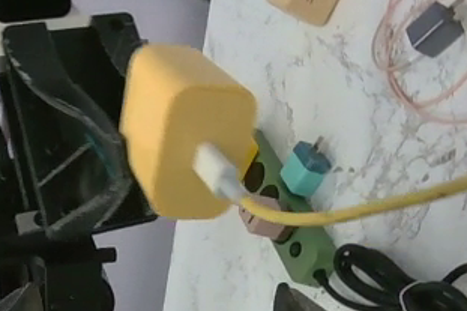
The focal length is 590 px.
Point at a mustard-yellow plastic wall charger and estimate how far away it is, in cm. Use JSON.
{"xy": [185, 102], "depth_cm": 15.5}
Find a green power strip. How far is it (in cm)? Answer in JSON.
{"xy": [308, 250], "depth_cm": 57.2}
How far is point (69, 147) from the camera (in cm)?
24.0
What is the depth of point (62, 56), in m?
0.28
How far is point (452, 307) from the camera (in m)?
0.42
